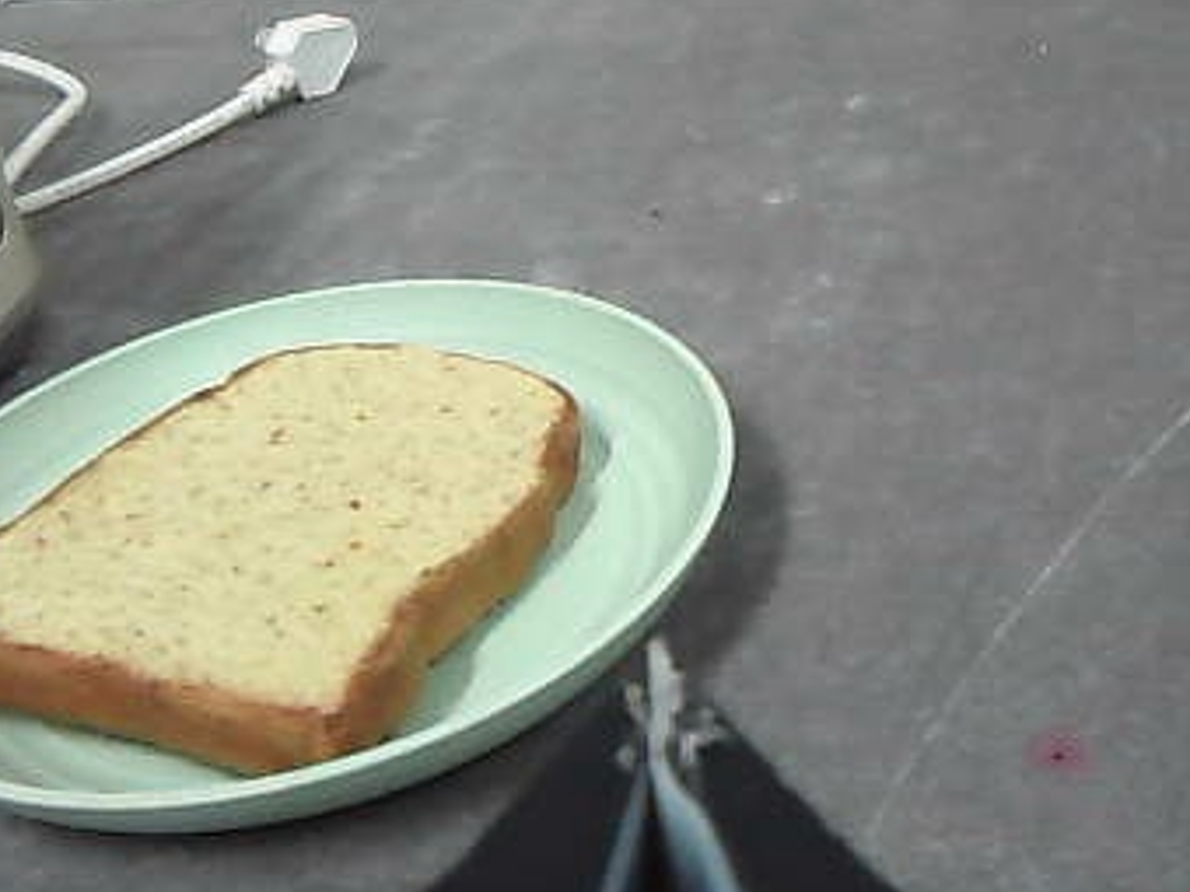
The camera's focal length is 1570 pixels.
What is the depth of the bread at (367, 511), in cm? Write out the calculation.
True span ≈ 13.5 cm
Opposite edges: (58, 718), (553, 388)
Apparent span = √((553 − 58)² + (718 − 388)²) = 595 px
Distance = focal length × true span / apparent span = 1570 × 13.5 / 595 = 35.6 cm
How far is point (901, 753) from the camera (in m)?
0.30
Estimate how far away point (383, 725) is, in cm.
30.2
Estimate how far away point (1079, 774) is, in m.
0.29
